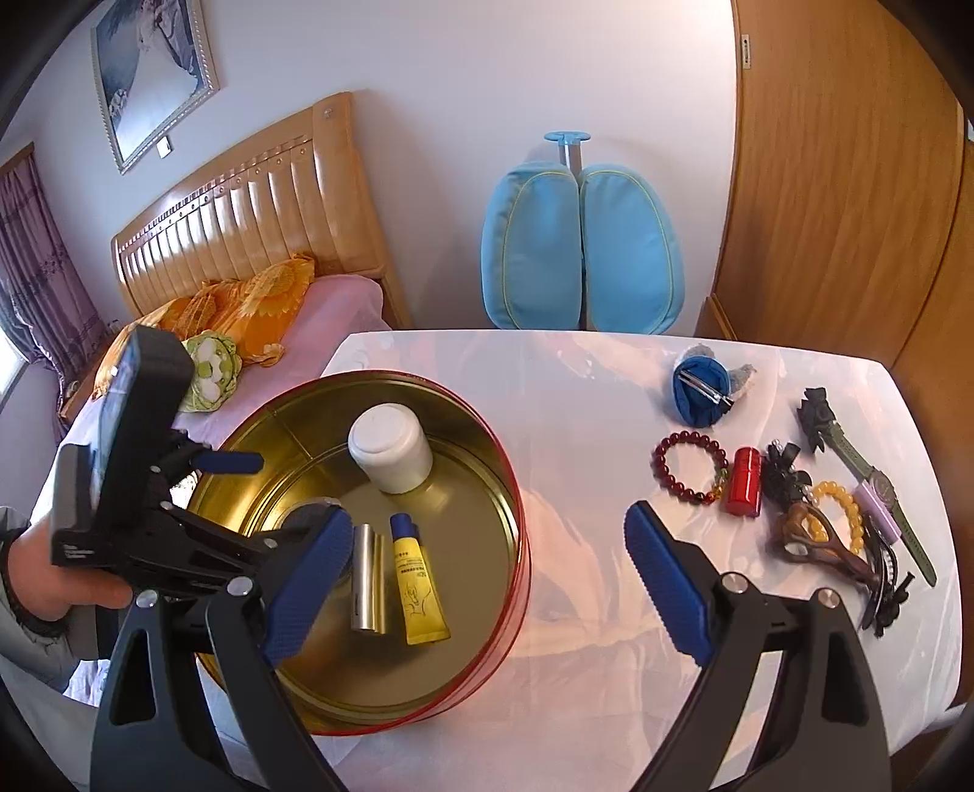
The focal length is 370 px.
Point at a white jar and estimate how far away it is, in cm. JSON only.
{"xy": [387, 441], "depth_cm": 26.4}
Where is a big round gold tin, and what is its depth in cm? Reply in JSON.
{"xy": [350, 683], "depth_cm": 19.8}
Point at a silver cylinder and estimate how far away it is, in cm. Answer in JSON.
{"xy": [366, 546], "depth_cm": 25.5}
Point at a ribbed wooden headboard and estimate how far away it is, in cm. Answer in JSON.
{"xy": [289, 190], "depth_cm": 90.2}
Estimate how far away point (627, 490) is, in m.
0.279
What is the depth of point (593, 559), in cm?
24.7
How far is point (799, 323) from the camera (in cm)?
56.1
